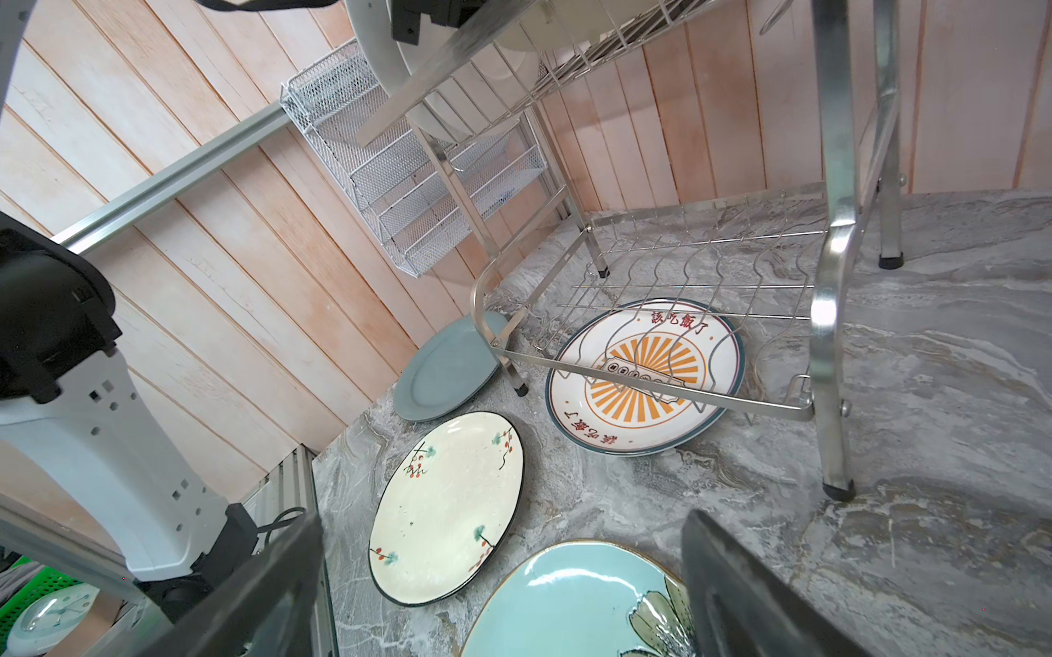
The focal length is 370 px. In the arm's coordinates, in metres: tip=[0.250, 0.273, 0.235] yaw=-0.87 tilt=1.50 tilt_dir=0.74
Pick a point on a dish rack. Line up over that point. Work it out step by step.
Dish rack: at (828, 319)
Spot straight below the gripper: below the picture
Error right in the picture ≈ 0.145 m
Error up in the picture ≈ 0.113 m
Picture right, in the arm's axes = (cos(yaw), sin(yaw)) = (cos(-0.87), sin(-0.87)) = (0.645, -0.764)
Picture up, in the arm's axes = (-sin(yaw), cos(yaw)) = (0.764, 0.645)
Move = error right × picture right + error up × picture up = 0.145 × (0.645, -0.764) + 0.113 × (0.764, 0.645) = (0.180, -0.038) m
Target = tip + move = (0.250, 0.273) + (0.180, -0.038) = (0.430, 0.235) m
Length of the move = √(0.180² + (-0.038)²) = 0.184 m
Lined up already (within 0.02 m)? 0.184 ≥ 0.02, so no
